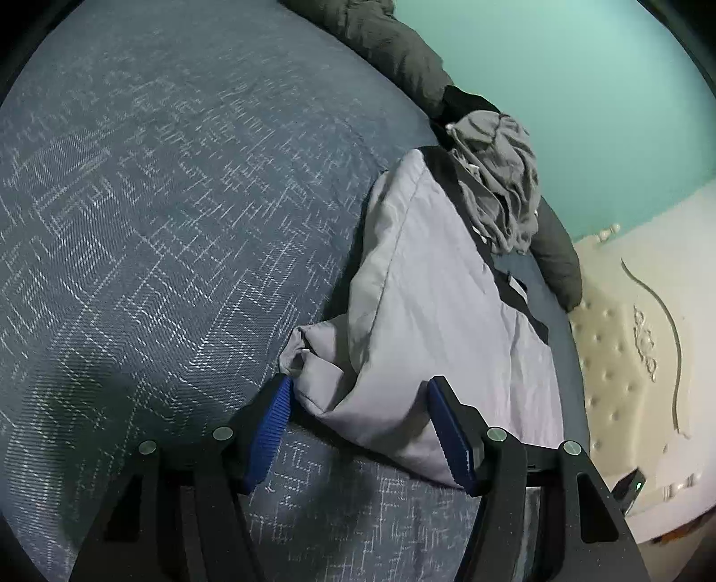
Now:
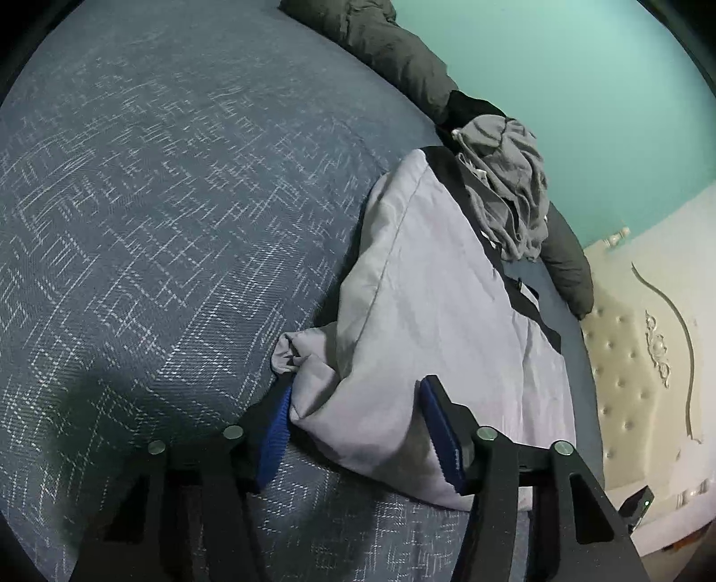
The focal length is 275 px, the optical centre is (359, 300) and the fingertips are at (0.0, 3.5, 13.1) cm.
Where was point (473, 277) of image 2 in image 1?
[464, 271]
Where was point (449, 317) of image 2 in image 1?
[447, 313]
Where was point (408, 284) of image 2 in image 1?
[411, 282]
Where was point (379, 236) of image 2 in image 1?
[384, 236]
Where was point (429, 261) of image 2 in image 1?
[429, 260]
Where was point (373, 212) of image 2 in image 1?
[376, 212]
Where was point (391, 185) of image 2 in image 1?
[392, 186]
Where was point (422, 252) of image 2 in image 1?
[422, 251]
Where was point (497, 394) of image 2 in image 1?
[491, 386]
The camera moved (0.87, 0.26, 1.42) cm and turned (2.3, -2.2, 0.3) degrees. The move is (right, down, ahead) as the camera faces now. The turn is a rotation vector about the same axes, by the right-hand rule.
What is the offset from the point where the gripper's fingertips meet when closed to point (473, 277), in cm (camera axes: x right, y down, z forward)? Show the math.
Same point in image 1: (464, 271)
Lens distortion: small
Corrected for the turn = (464, 271) rotated by (-2.3, 2.2, -0.3) degrees = (476, 281)
Disparity in y = 281 - 277 = 4 px, too small to triangulate
Depth by eye ~ 20.3 cm
Right of the camera ~ 9.0 cm
Down from the camera ~ -1.8 cm
From the fingertips = (right, down, depth) - fingertips = (9.0, -1.8, 20.3) - (0.0, 3.5, 13.1) = (9.0, -5.3, 7.2) cm
Would the fingertips close on that exact spot? no
